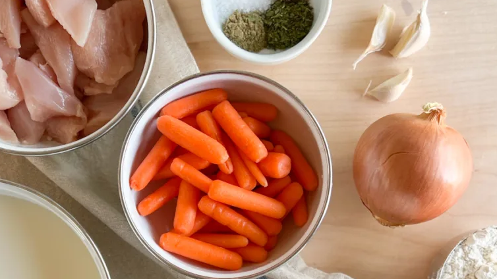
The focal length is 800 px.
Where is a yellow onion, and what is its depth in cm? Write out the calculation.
Position in the image: (410, 166)
Opposite edges: (364, 205), (453, 129)
Span in pixels = √((453 − 364)² + (205 − 129)²) = 117 px
Physical span ≈ 7.6 cm
Depth = focal length × physical span ÷ span in pixels = 800 × 7.6 ÷ 117 = 52.0 cm
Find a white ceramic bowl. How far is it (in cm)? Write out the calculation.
Position in the image: (284, 123)
Opposite edges: (124, 210), (321, 129)
Span in pixels = √((321 − 124)² + (210 − 129)²) = 213 px
Physical span ≈ 14.1 cm
Depth = focal length × physical span ÷ span in pixels = 800 × 14.1 ÷ 213 = 53.0 cm
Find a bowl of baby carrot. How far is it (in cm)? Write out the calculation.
Position in the image: (224, 176)
Opposite edges: (127, 214), (323, 135)
Span in pixels = √((323 − 127)² + (214 − 135)²) = 211 px
Physical span ≈ 14.3 cm
Depth = focal length × physical span ÷ span in pixels = 800 × 14.3 ÷ 211 = 54.2 cm
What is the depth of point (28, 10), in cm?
54.8
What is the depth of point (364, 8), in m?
0.564
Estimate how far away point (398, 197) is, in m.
0.524
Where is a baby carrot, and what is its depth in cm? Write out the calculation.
Position in the image: (200, 251)
Opposite edges: (160, 238), (242, 264)
Span in pixels = √((242 − 160)² + (264 − 238)²) = 86 px
Physical span ≈ 5.7 cm
Depth = focal length × physical span ÷ span in pixels = 800 × 5.7 ÷ 86 = 53.0 cm
